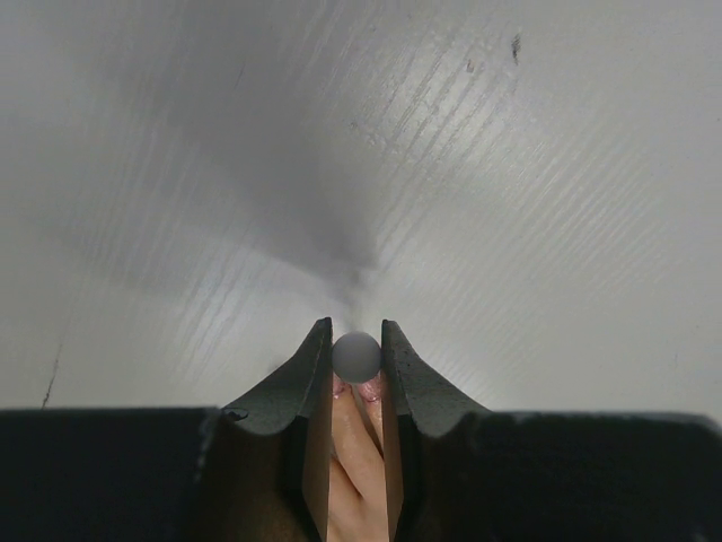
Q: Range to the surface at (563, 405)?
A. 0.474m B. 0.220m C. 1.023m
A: B.
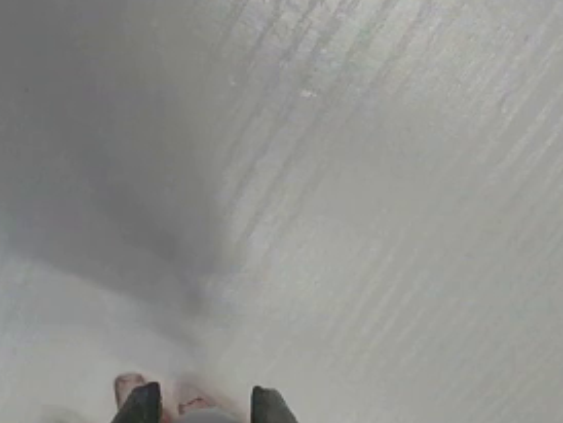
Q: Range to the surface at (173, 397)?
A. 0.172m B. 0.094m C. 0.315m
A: A.
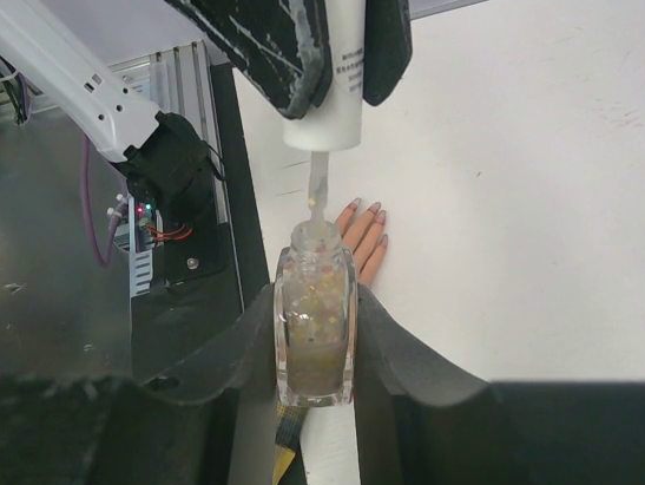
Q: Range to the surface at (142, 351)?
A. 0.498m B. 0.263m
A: A.
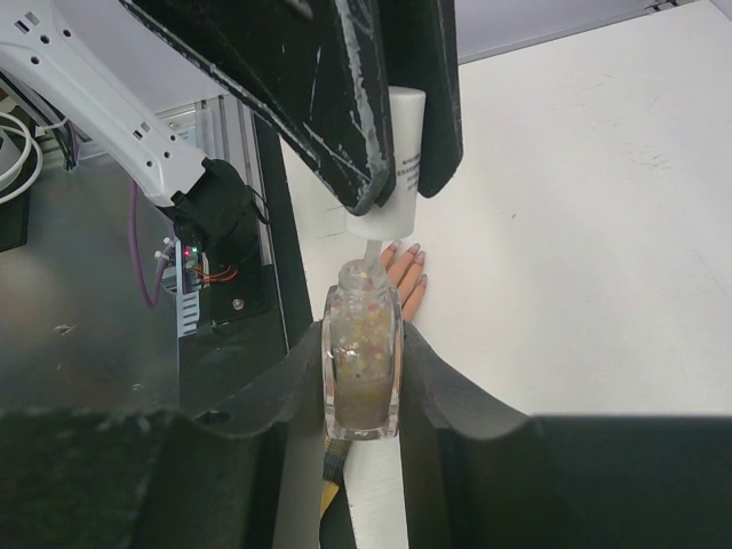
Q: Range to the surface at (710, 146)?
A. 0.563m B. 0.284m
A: A.
